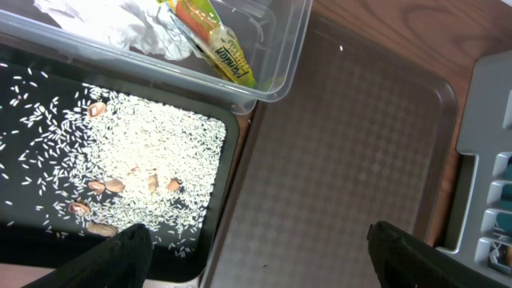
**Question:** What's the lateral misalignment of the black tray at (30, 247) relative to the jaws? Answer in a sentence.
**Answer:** To line the gripper up with the black tray at (30, 247), it needs to move 227 mm left.

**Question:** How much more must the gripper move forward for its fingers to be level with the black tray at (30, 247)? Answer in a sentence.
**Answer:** The along-axis distance from the fingertips to the black tray at (30, 247) works out to 114 mm.

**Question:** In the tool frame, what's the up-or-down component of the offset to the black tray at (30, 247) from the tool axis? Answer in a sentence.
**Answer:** Aligning the fingers with the black tray at (30, 247), as seen in the wrist camera, takes a vertical move of 134 mm down.

